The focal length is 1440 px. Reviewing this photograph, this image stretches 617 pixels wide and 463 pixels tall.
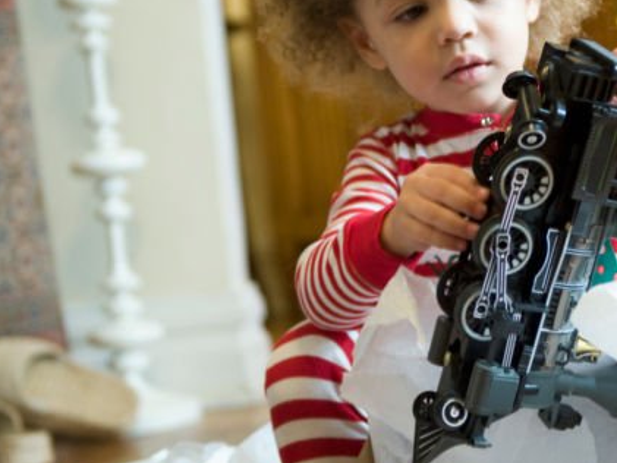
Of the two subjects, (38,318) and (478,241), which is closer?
(478,241)

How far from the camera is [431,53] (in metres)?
1.11

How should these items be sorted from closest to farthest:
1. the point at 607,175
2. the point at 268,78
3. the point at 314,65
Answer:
the point at 607,175 < the point at 314,65 < the point at 268,78

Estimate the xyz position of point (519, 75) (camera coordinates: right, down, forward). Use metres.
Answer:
(0.13, -0.09, 0.86)

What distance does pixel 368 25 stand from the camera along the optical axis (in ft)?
3.88

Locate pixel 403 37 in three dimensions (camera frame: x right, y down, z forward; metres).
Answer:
(0.07, -0.15, 1.13)

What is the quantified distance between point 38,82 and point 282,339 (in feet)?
5.66

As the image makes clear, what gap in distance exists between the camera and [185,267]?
9.58 ft

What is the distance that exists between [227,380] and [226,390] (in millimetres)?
20

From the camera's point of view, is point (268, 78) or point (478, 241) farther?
point (268, 78)

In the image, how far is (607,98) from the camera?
0.82 m

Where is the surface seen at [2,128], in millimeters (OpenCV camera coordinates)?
(-558, -191, 2720)

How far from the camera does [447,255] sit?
1154mm

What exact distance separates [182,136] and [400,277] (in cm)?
195

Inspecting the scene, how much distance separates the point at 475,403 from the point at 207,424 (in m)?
1.74

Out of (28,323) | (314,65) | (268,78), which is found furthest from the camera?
(268,78)

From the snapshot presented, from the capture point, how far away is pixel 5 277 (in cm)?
272

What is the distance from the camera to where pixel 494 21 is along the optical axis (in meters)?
1.12

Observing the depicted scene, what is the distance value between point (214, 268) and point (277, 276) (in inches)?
52.3

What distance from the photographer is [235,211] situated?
2.90 meters

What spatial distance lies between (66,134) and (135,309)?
1.29ft

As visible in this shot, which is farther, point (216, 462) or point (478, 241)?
point (216, 462)

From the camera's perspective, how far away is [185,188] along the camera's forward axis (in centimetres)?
290
